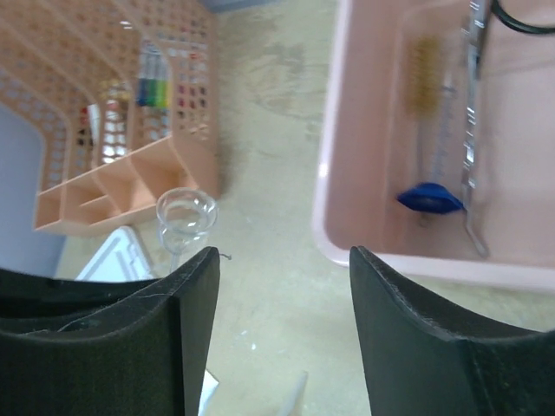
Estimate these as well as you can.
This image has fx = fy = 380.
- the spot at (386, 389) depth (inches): 3.7
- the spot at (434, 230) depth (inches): 14.1
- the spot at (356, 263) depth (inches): 5.3
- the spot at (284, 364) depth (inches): 16.5
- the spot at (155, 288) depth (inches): 4.0
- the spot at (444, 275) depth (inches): 8.4
